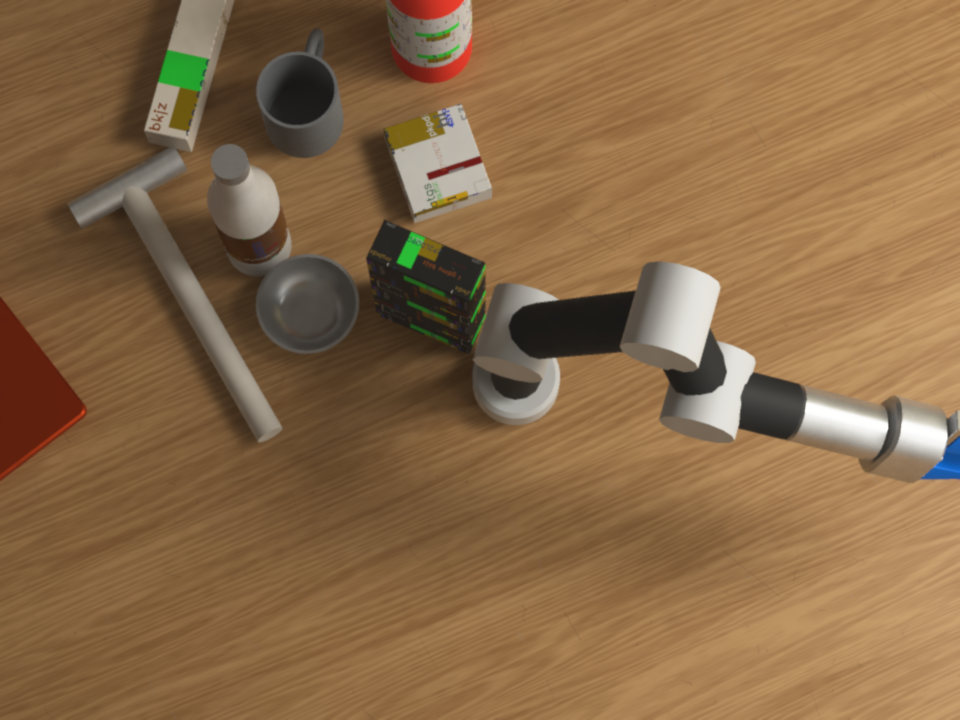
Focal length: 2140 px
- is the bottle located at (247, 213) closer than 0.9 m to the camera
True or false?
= False.
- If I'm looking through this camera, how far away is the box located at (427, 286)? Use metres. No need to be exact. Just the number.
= 1.8
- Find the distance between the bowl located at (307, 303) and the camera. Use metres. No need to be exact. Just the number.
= 1.9
